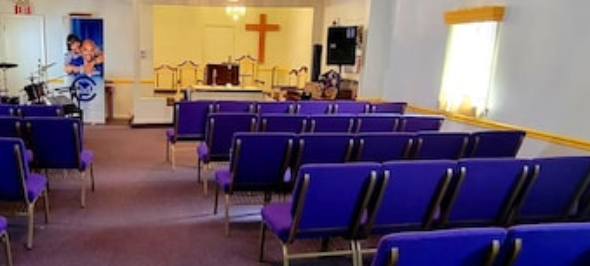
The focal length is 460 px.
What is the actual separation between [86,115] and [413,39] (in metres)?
6.52

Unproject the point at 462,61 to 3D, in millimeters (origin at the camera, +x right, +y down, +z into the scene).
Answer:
(1958, -868, 6166)

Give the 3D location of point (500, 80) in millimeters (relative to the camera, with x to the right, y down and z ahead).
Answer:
(2180, -571, 5641)

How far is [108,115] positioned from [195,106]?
198 inches

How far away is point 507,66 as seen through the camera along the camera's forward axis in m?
5.54

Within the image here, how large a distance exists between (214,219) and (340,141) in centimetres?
137

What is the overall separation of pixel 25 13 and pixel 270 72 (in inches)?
235

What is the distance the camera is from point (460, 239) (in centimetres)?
180

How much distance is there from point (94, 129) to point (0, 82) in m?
2.17

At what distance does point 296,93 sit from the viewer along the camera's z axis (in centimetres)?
973

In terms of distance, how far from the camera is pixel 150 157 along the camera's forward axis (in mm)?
6525

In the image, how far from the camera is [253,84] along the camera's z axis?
1167cm

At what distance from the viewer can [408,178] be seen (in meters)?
2.85

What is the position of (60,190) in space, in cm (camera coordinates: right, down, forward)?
(-258, 63, 465)

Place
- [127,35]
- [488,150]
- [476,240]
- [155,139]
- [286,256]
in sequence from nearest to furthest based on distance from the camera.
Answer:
[476,240], [286,256], [488,150], [155,139], [127,35]

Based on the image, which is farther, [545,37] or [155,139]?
[155,139]

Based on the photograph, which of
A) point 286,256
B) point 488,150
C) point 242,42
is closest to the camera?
point 286,256

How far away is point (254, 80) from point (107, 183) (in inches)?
282

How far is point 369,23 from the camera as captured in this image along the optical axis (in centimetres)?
792

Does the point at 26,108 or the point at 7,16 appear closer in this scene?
the point at 26,108

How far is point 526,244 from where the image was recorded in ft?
6.33

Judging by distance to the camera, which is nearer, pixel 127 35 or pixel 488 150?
pixel 488 150

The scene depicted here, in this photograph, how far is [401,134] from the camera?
391 cm
